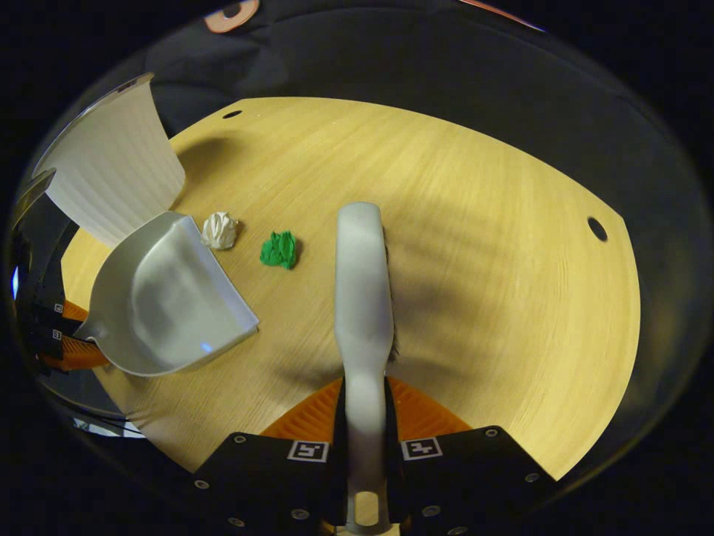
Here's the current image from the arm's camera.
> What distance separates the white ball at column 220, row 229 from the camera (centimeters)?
Approximately 18.4cm
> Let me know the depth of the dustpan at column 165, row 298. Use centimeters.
Approximately 17.5cm
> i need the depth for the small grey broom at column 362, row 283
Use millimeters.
Approximately 137mm
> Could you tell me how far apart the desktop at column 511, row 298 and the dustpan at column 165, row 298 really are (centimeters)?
Approximately 31.7cm
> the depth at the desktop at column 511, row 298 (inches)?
Approximately 6.7in
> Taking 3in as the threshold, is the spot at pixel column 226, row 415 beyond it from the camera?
Yes
